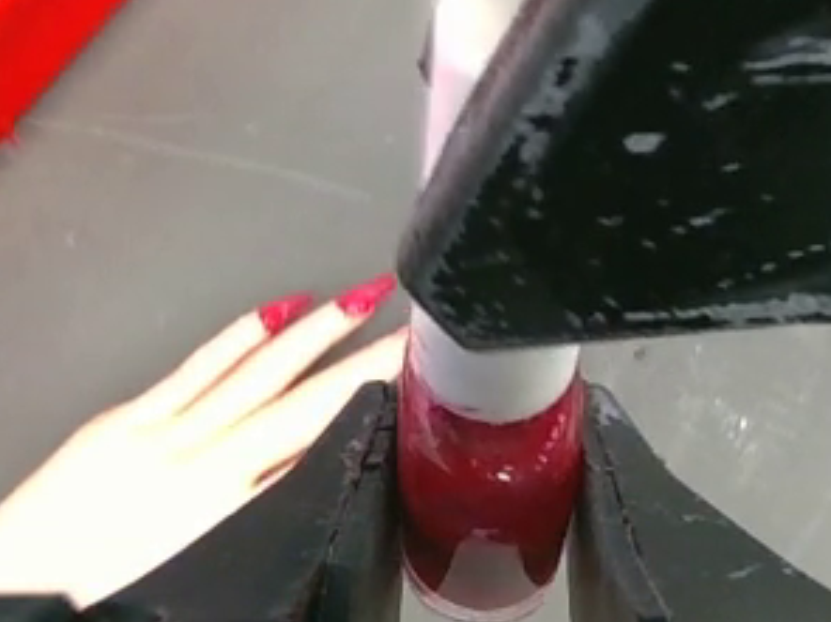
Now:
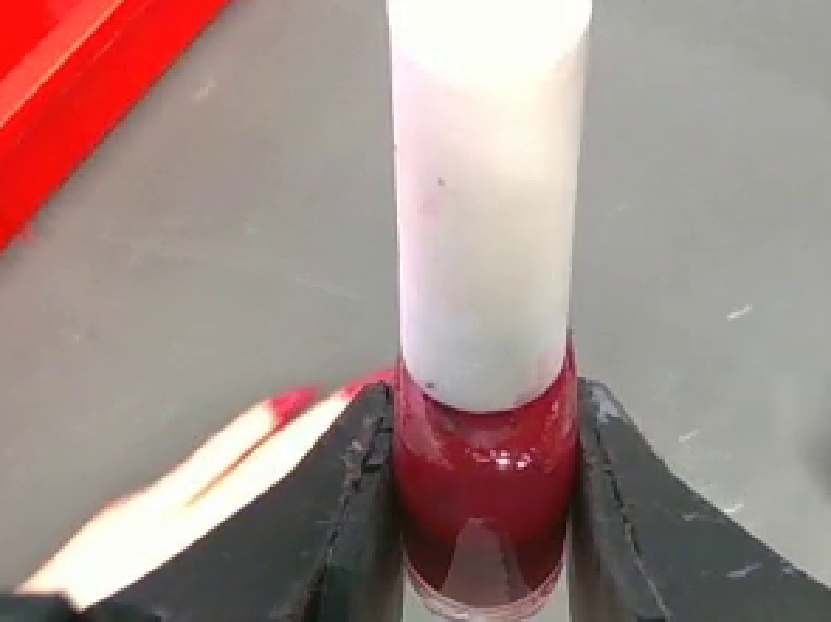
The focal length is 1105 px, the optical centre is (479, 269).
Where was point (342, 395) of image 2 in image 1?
[338, 308]
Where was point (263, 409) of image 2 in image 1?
[256, 317]
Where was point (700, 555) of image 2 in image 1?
on the gripper
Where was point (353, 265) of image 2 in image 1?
[353, 167]
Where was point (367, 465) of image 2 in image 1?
on the gripper
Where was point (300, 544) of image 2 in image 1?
on the gripper
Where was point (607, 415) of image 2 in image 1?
on the gripper
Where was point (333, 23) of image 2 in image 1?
out of view
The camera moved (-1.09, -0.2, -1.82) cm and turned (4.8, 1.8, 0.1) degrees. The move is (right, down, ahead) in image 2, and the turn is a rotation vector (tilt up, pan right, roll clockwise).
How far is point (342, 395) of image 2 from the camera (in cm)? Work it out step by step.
Match in image 1: (338, 308)
Lens distortion: small
Without the rotation = (338, 308) rotated by (-4.8, -1.8, -0.1) degrees = (302, 402)
Parallax in x = 302 - 342 = -40 px
Pixels from centre = 302 - 479 = -177 px
Depth = (focal length * move right - pixels from centre * move ahead) / parallax = (1105 * (-1.09) - (-177) * (-1.82)) / (-40) = (-1204.45 - 322.14) / (-40) = -1526.59 / (-40) = 38.2 cm
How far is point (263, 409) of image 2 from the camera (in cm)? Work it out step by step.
Match in image 1: (256, 317)
Lens distortion: small
Without the rotation = (256, 317) rotated by (-4.8, -1.8, -0.1) degrees = (218, 411)
Parallax in x = 218 - 263 = -45 px
Pixels from centre = 218 - 479 = -261 px
Depth = (focal length * move right - pixels from centre * move ahead) / parallax = (1105 * (-1.09) - (-261) * (-1.82)) / (-45) = (-1204.45 - 475.02) / (-45) = -1679.47 / (-45) = 37.3 cm
